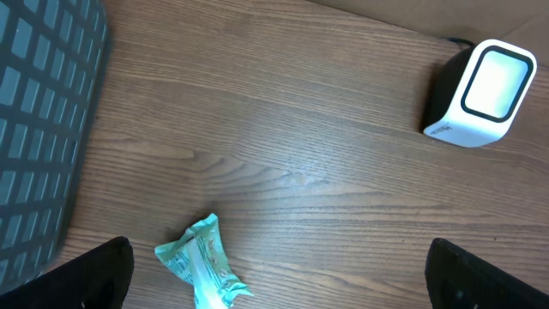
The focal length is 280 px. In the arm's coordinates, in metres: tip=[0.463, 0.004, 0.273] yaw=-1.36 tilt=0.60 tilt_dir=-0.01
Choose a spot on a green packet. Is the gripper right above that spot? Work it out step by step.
Green packet: pixel (193, 257)
Going straight down, the gripper lands at: (243, 207)
Offset right in the image ≈ -0.056 m
Offset up in the image ≈ -0.053 m
Image right, in the arm's axes = (cos(yaw), sin(yaw)) = (cos(-1.36), sin(-1.36)) = (0.209, -0.978)
Image up, in the arm's axes = (-sin(yaw), cos(yaw)) = (0.978, 0.209)
Move = offset right × image right + offset up × image up = -0.056 × (0.209, -0.978) + (-0.053) × (0.978, 0.209) = (-0.064, 0.044) m
New position = tip + move = (0.463, 0.004) + (-0.064, 0.044) = (0.399, 0.048) m
Distance to move = √((-0.064)² + 0.044²) = 0.078 m
Lined up (within 0.02 m)? 0.078 ≥ 0.02, so no
